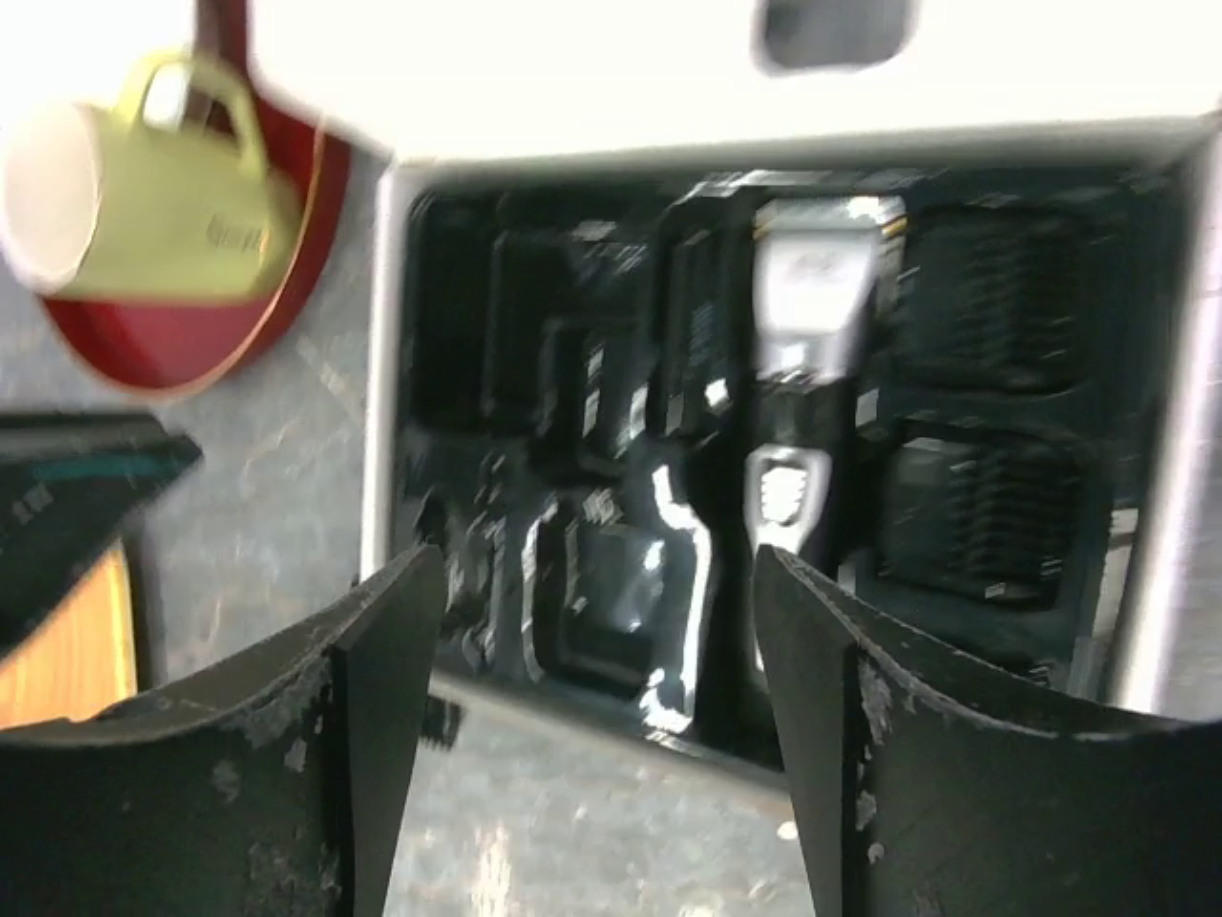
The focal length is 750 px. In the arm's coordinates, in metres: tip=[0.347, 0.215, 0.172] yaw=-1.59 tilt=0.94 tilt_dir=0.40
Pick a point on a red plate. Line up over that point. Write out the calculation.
Red plate: at (167, 348)
Going straight down, the gripper lands at: (761, 512)
Error right in the image ≈ -0.393 m
Error up in the image ≈ 0.080 m
Image right, in the arm's axes = (cos(yaw), sin(yaw)) = (cos(-1.59), sin(-1.59)) = (-0.019, -1.000)
Image up, in the arm's axes = (-sin(yaw), cos(yaw)) = (1.000, -0.019)
Move = error right × image right + error up × image up = -0.393 × (-0.019, -1.000) + 0.080 × (1.000, -0.019) = (0.087, 0.391) m
New position = tip + move = (0.347, 0.215) + (0.087, 0.391) = (0.434, 0.606) m
Distance to move = √(0.087² + 0.391²) = 0.401 m
Lined up before the move (within 0.02 m)? 0.401 ≥ 0.02, so no
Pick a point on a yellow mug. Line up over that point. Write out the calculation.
Yellow mug: at (125, 209)
Going straight down, the gripper lands at: (761, 512)
Error right in the image ≈ -0.246 m
Error up in the image ≈ 0.118 m
Image right, in the arm's axes = (cos(yaw), sin(yaw)) = (cos(-1.59), sin(-1.59)) = (-0.019, -1.000)
Image up, in the arm's axes = (-sin(yaw), cos(yaw)) = (1.000, -0.019)
Move = error right × image right + error up × image up = -0.246 × (-0.019, -1.000) + 0.118 × (1.000, -0.019) = (0.123, 0.244) m
New position = tip + move = (0.347, 0.215) + (0.123, 0.244) = (0.470, 0.459) m
Distance to move = √(0.123² + 0.244²) = 0.273 m
Lined up before the move (within 0.02 m)? 0.273 ≥ 0.02, so no
